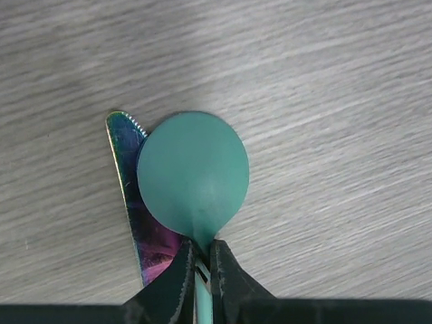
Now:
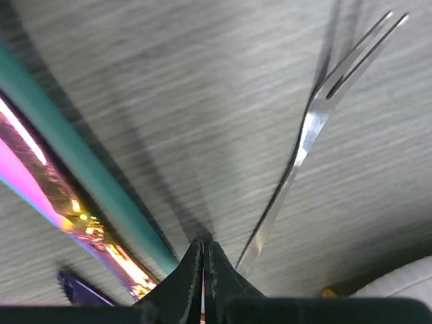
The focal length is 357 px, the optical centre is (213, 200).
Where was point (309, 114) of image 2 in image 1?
hidden
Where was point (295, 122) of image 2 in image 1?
hidden
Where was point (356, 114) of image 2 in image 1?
hidden
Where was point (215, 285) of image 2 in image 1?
on the gripper
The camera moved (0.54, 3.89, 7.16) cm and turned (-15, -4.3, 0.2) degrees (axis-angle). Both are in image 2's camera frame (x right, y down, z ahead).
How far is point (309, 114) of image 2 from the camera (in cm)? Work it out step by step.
Match in image 1: hidden, so can't triangulate
Depth by eye ~ 11.8 cm
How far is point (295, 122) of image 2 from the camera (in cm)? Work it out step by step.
Match in image 1: hidden, so can't triangulate
Depth by eye ~ 11.9 cm
